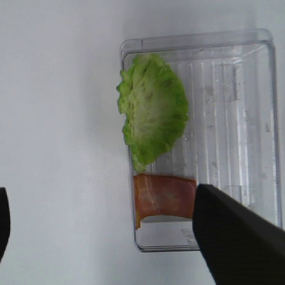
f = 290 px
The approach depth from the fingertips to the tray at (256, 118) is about 18.9 centimeters.
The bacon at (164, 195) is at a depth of 31.4 centimeters.
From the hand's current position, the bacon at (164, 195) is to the right.
